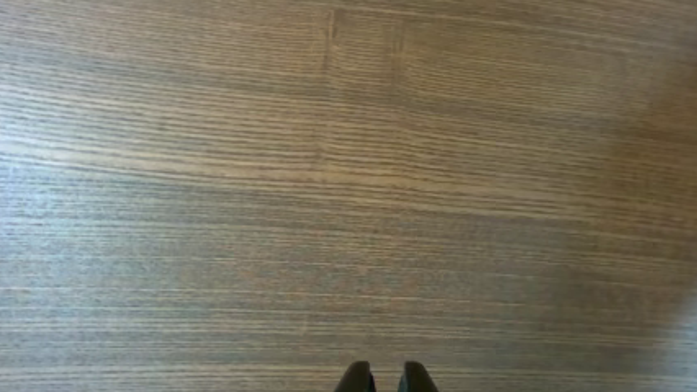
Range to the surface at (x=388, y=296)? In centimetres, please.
26.5

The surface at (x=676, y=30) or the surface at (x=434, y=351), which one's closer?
surface at (x=434, y=351)

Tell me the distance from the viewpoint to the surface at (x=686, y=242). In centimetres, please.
28.6

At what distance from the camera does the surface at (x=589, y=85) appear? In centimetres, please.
29.3

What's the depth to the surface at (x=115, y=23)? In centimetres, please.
27.0

